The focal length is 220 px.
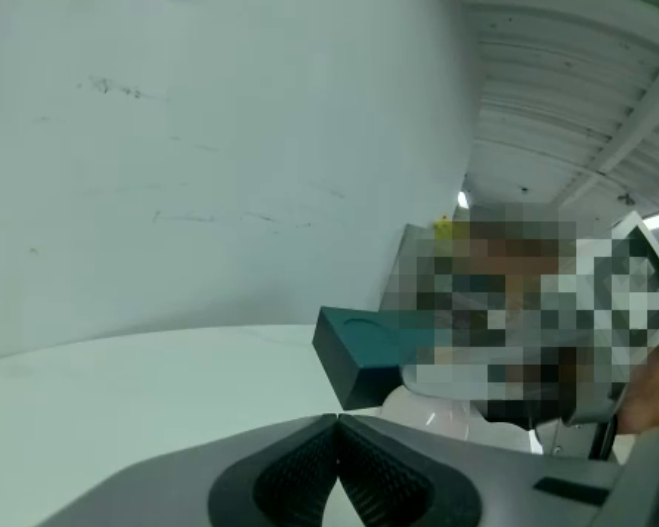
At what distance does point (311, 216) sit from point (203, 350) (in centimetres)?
33.7

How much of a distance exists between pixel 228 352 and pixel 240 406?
0.10m

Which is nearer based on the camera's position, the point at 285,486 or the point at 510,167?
the point at 285,486

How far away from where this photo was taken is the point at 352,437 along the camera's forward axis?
76 mm

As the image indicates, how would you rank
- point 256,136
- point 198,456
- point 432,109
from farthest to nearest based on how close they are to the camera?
point 432,109
point 256,136
point 198,456

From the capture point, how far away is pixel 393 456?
5.5 centimetres

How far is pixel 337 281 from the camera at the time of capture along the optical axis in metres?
0.64

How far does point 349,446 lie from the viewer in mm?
76

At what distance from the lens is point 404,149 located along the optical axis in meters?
0.72

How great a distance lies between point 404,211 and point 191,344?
0.84 metres

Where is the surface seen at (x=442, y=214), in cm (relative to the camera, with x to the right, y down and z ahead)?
(72.5, -33.3, 137.2)

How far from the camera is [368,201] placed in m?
0.65

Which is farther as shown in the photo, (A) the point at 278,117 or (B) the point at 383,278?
(B) the point at 383,278

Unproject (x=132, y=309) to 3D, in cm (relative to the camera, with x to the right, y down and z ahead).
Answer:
(-27.6, 5.3, 24.9)

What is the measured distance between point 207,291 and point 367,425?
13.42 inches

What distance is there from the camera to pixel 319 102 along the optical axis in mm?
406

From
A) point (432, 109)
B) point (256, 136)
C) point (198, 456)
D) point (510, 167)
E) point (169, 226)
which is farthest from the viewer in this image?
point (510, 167)

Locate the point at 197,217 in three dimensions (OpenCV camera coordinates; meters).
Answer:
(-0.191, -0.072, 0.303)

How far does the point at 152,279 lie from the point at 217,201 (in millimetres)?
148

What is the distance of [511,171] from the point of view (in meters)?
2.83

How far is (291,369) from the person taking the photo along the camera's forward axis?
0.915ft

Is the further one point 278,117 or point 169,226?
point 278,117

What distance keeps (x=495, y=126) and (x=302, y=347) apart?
3.06 meters
